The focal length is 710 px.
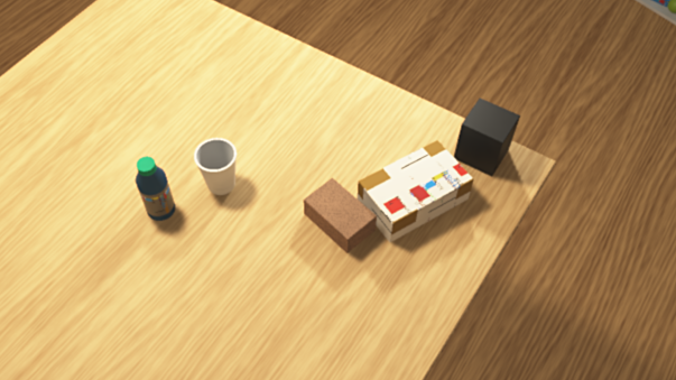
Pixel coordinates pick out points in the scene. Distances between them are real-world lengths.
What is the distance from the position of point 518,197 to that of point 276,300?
453 millimetres

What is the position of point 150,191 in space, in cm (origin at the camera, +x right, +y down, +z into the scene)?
(-29.9, 0.2, 112.4)

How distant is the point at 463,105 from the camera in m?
2.56

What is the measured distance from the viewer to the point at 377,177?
3.873 ft

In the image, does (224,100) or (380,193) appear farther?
(224,100)

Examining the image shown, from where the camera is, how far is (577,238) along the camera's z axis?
225.4 centimetres

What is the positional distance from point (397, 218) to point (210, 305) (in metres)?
0.33

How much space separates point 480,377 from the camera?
6.539ft

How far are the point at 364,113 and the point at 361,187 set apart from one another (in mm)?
213

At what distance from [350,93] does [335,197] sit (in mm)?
278

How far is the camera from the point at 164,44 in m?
1.44

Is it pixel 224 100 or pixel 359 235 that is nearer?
pixel 359 235

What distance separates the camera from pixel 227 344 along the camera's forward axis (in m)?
1.07

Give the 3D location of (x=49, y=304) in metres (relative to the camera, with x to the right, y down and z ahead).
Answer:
(-0.455, 0.181, 1.105)

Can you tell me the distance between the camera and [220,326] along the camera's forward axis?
1.09 metres

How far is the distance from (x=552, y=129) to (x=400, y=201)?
151.2 centimetres

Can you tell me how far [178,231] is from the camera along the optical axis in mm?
1185

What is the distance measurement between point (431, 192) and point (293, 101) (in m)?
0.35

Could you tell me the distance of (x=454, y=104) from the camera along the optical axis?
2.56 metres

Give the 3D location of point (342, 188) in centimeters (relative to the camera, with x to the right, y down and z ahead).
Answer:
(0.7, -0.2, 118.4)
